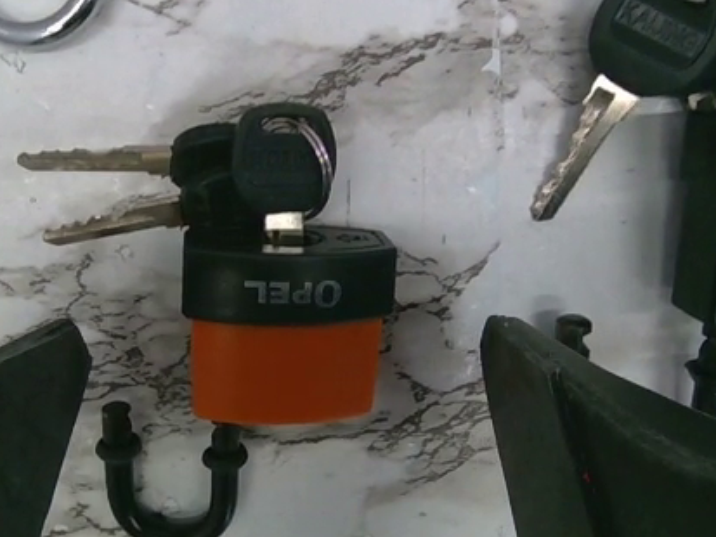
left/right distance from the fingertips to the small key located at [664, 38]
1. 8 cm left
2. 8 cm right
2. 8 cm right
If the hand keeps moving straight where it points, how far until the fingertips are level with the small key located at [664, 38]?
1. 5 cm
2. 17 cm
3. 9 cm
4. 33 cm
1. 5 cm
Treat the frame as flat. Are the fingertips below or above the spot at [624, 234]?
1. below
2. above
1. below
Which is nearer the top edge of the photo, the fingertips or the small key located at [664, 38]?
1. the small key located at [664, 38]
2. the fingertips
1. the small key located at [664, 38]
